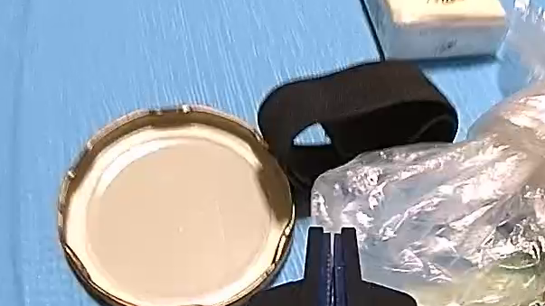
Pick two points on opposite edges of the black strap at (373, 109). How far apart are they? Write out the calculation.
Actual size: about 5.7 cm
Endpoints: (269, 144), (438, 89)
Size in the image = sqrt((438 - 269)^2 + (144 - 89)^2) = 178 px
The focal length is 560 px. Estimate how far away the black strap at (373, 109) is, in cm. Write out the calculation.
Depth = focal length * actual size / size in the image = 560 * 5.7 / 178 = 17.9 cm
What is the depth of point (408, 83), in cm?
17.9
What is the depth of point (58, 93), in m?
0.204
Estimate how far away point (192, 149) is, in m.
0.195
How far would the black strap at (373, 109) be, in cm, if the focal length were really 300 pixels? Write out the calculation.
Depth = focal length * actual size / size in the image = 300 * 5.7 / 178 = 9.6 cm
